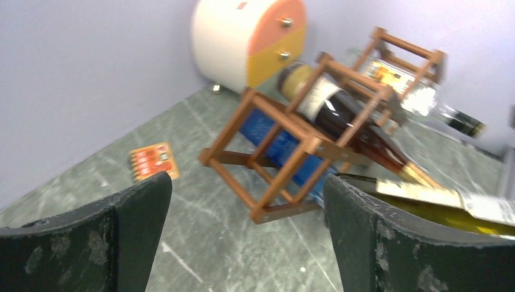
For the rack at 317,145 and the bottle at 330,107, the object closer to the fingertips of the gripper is the rack.
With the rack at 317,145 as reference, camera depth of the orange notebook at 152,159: farther.
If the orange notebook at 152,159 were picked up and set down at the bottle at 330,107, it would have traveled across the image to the right.
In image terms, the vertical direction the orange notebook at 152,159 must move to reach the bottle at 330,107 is up.
